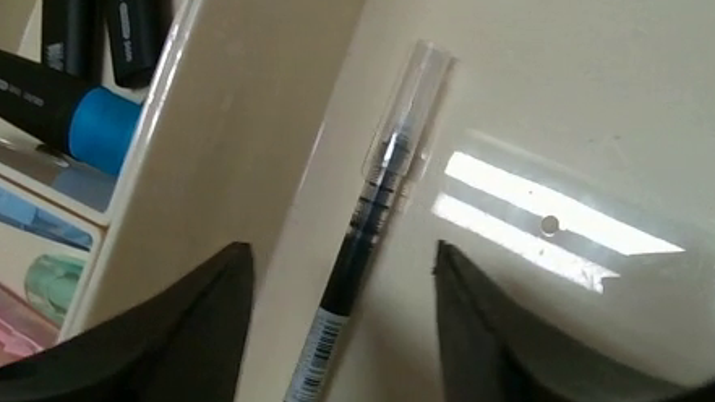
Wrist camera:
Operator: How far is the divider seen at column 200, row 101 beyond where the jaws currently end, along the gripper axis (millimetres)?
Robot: 33 mm.
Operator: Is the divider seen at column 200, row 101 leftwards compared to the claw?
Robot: Yes.
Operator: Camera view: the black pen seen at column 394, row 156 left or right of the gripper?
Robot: Right.
